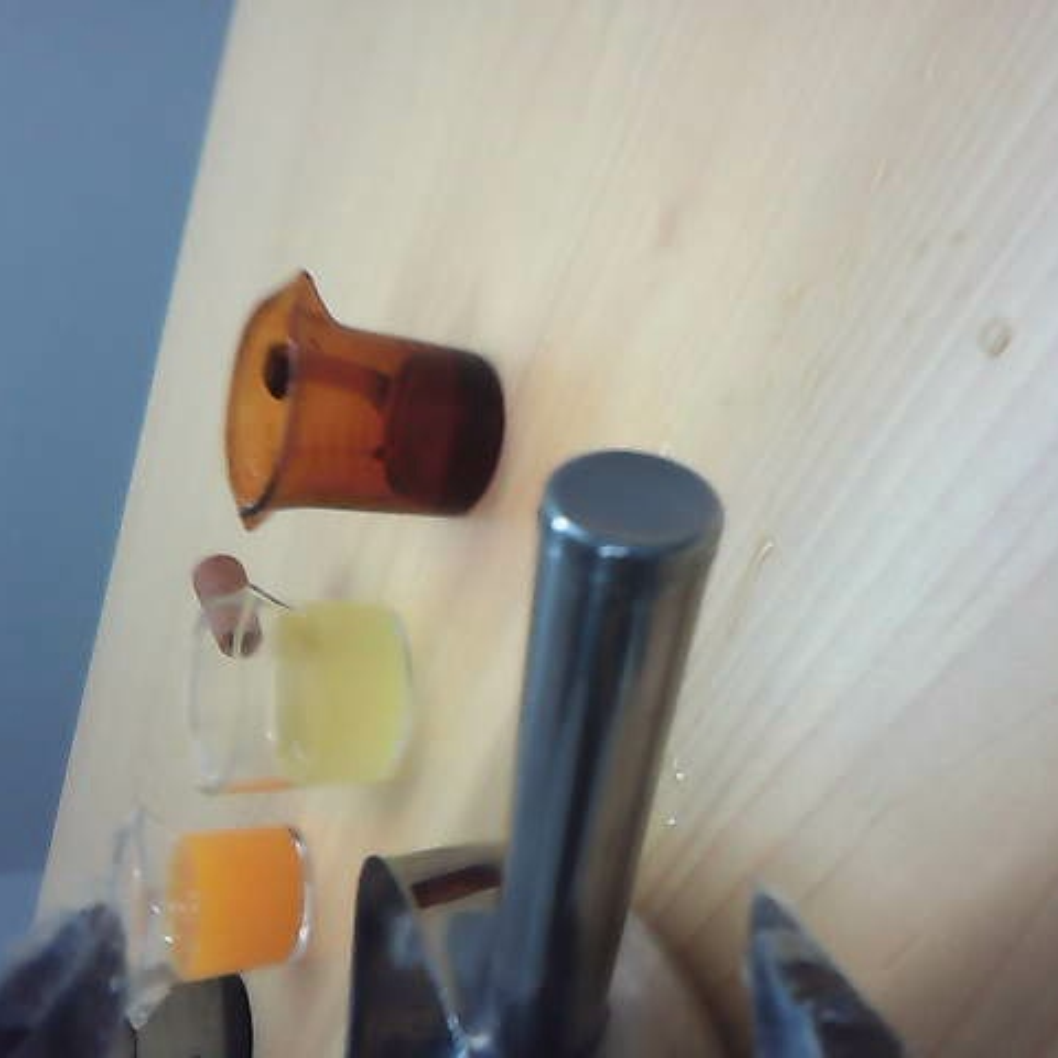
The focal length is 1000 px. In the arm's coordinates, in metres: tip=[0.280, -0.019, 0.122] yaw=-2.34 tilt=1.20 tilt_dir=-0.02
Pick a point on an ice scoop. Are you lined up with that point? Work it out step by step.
Ice scoop: at (574, 728)
Going straight down, the gripper lands at: (1039, 868)
Error right in the picture ~ -0.001 m
Error up in the picture ~ 0.018 m
Picture right, in the arm's axes = (cos(yaw), sin(yaw)) = (cos(-2.34), sin(-2.34)) = (-0.696, -0.718)
Picture up, in the arm's axes = (-sin(yaw), cos(yaw)) = (0.718, -0.696)
Move = error right * picture right + error up * picture up = -0.001 * (-0.696, -0.718) + 0.018 * (0.718, -0.696) = (0.014, -0.012) m
Goal = tip + move = (0.280, -0.019) + (0.014, -0.012) = (0.294, -0.031) m
Length of the move = sqrt(0.014**2 + (-0.012)**2) = 0.018 m
Lined up (within 0.02 m)? 0.018 < 0.02, so yes
